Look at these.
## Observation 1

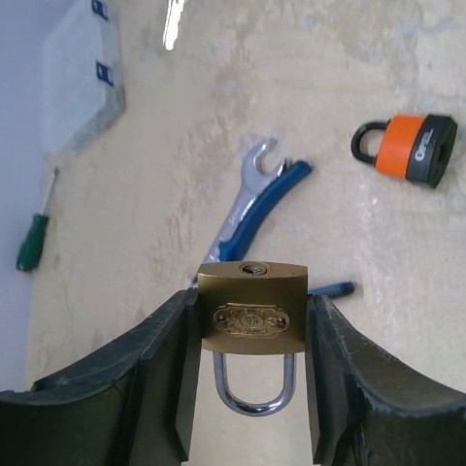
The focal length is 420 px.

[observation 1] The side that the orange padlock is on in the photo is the right.
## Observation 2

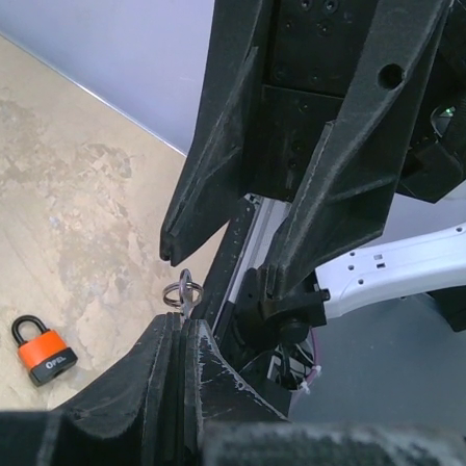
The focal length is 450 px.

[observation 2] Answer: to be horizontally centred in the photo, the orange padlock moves right.
